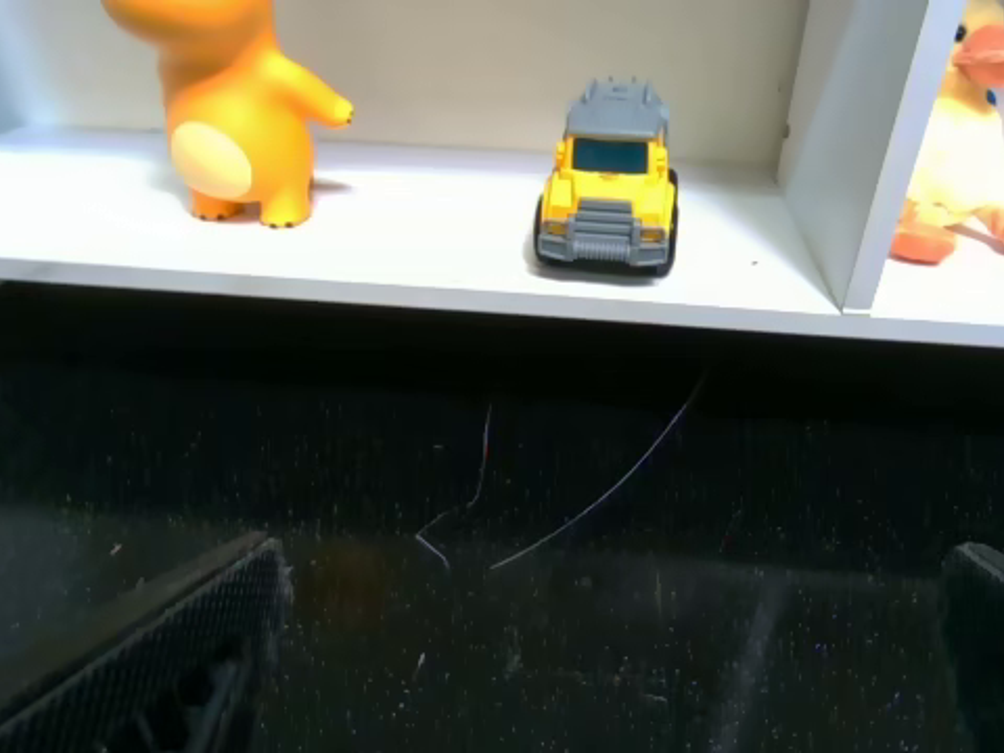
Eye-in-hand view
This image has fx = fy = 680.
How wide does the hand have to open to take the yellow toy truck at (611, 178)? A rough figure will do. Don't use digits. Five centimetres.
